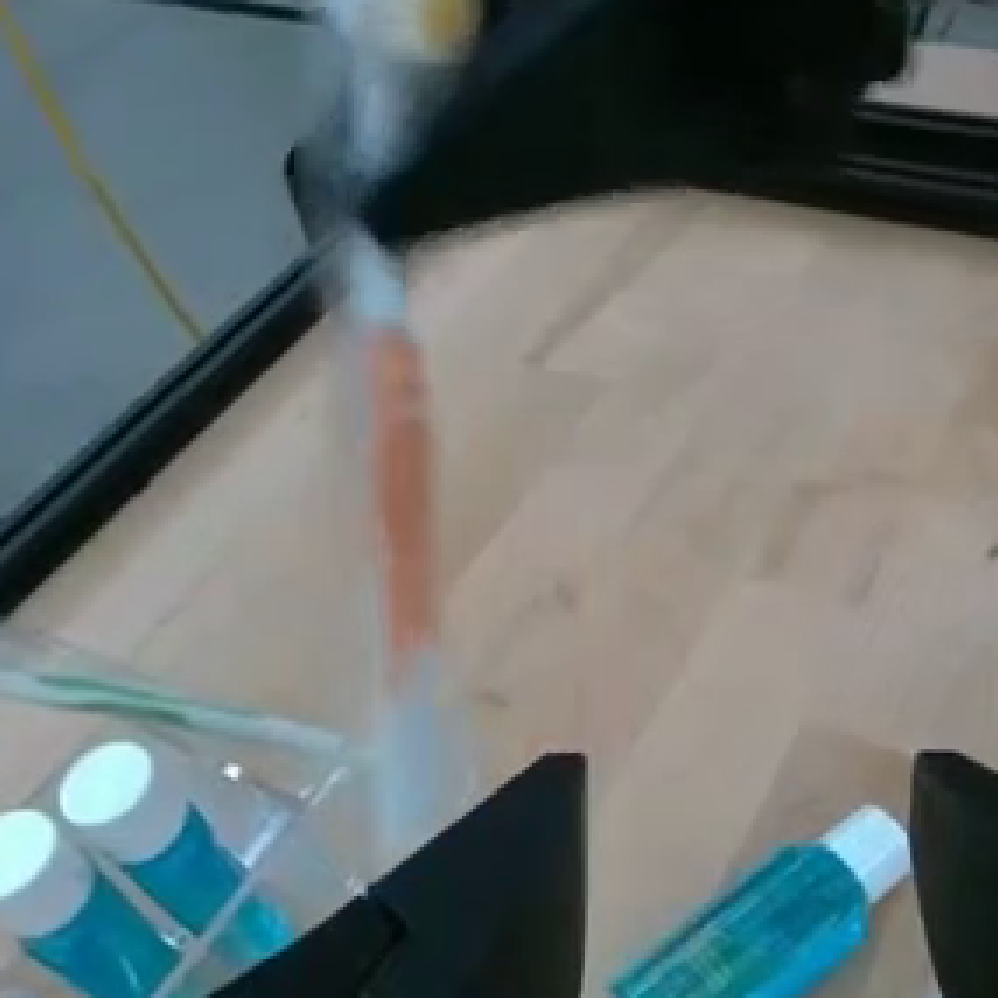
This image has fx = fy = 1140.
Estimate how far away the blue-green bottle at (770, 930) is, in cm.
29.0
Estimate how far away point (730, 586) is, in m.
0.40
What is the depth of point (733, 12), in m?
0.16
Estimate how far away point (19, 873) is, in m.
0.24
